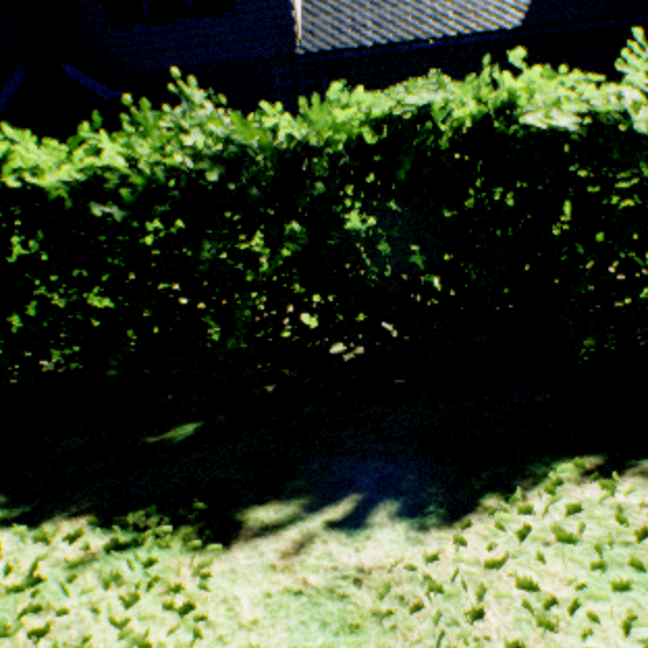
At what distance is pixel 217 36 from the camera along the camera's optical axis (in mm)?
14281

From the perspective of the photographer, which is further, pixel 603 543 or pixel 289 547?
pixel 289 547

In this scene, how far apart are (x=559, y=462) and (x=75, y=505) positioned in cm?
313

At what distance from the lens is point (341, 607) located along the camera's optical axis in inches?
127

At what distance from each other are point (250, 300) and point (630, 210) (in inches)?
122

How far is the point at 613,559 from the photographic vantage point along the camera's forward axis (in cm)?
306

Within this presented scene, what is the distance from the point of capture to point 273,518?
4005 millimetres

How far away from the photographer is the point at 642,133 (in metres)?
4.70

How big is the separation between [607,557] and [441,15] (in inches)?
519

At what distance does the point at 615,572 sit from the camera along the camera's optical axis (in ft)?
9.77

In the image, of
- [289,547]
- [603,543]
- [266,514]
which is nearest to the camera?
[603,543]

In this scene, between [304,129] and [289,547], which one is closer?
[289,547]

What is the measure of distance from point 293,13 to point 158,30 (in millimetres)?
2823

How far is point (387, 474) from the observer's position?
166 inches

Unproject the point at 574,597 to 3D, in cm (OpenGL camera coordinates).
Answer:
(116, -126, -289)

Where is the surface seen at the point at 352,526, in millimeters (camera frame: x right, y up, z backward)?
(179, -1172, -3759)

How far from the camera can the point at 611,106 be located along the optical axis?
4734mm

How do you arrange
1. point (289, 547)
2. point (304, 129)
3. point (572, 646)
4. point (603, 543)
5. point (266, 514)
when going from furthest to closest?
point (304, 129)
point (266, 514)
point (289, 547)
point (603, 543)
point (572, 646)

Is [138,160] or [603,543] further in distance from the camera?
[138,160]

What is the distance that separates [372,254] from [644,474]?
271 cm

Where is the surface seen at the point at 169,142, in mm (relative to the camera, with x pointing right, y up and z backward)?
(-1137, 1361, -5273)

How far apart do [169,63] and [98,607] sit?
13168mm

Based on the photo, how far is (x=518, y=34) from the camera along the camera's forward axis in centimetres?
1314
